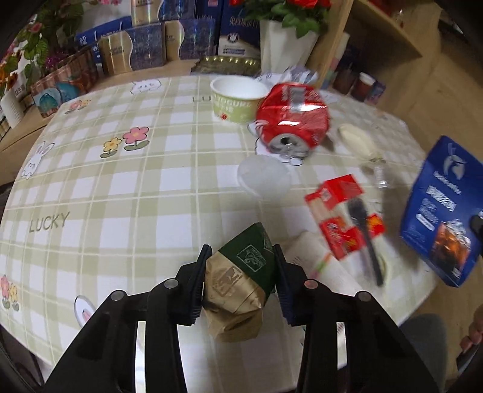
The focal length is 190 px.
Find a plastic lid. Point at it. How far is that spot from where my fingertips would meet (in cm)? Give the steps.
Where the fingertips would meet: pixel (239, 249), depth: about 13.1 cm
Plastic lid: pixel (264, 176), depth: about 21.7 cm
Forward = object depth - fingertip depth = 21.7 - 13.1 = 8.6 cm
Right of the fingertips: about 2.9 cm
Down from the fingertips: about -6.3 cm
Straight-line distance = sqrt(forward^2 + right^2 + down^2) = sqrt(8.6^2 + 2.9^2 + (-6.3)^2) = 11.0 cm
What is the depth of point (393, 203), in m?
0.238
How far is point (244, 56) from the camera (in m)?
0.558
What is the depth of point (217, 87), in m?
0.243
